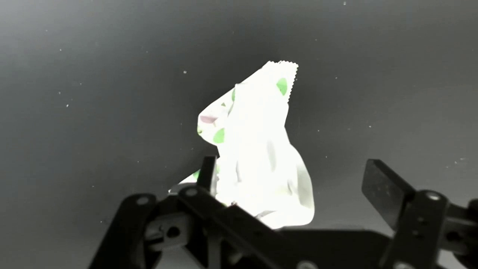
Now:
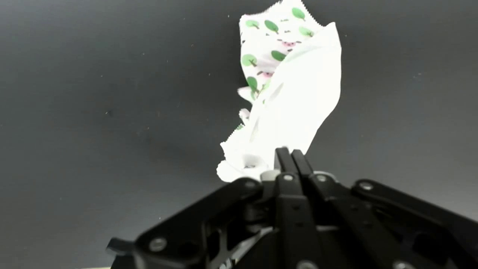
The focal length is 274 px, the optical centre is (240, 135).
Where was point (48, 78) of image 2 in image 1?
[34, 194]
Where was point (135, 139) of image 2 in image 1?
hidden
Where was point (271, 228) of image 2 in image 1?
on the gripper
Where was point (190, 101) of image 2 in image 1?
hidden
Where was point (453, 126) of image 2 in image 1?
out of view
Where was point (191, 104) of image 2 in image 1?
hidden
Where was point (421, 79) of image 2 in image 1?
[463, 162]
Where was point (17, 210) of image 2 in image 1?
out of view
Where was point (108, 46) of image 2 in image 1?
[97, 158]
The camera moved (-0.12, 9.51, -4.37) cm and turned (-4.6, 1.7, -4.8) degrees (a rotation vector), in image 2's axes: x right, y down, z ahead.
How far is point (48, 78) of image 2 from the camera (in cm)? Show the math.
In image 1: (34, 194)
Lens distortion: small
Corrected for the turn = (34, 194) rotated by (4.6, -1.7, 4.8) degrees = (20, 155)
Parallax in y = 155 - 78 = 77 px
Pixels from centre = 155 - 135 = 20 px
Depth = (focal length * move down - pixels from centre * move ahead) / parallax = (274 * 9.51 - 20 * (-4.37)) / 77 = (2605.74 - (-87.4)) / 77 = 2693.14 / 77 = 35.0 cm
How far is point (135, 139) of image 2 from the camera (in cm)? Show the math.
In image 1: hidden, so can't triangulate
Depth by eye ≈ 40.0 cm
